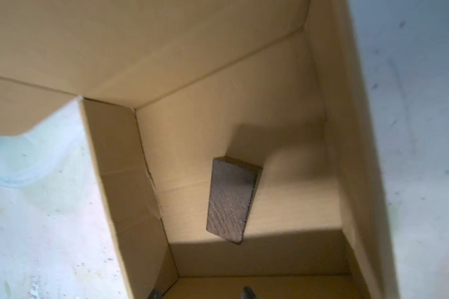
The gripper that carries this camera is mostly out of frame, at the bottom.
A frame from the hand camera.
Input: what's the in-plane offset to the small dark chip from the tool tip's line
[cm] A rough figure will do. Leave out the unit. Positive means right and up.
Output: (3, 1)
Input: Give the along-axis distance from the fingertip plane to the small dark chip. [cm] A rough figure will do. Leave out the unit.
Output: 7
